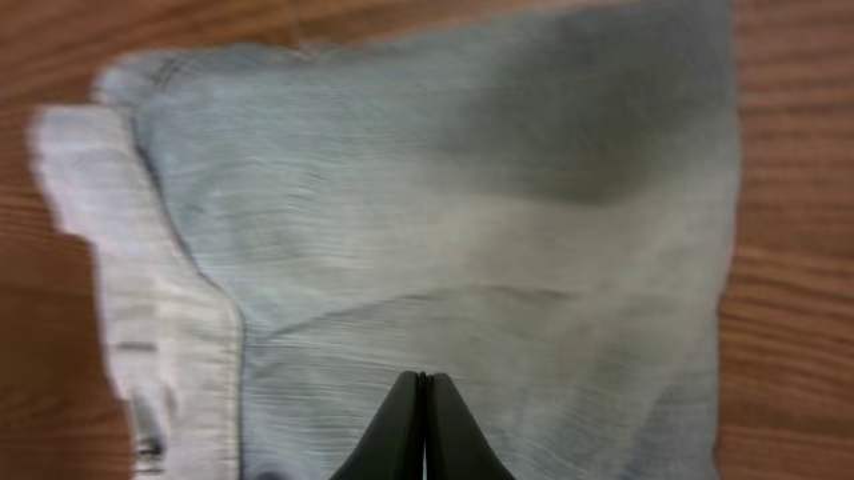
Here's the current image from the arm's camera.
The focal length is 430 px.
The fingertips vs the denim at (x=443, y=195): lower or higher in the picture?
lower

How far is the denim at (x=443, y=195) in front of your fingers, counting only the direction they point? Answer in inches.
4.9 in

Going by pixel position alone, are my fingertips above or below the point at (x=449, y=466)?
above

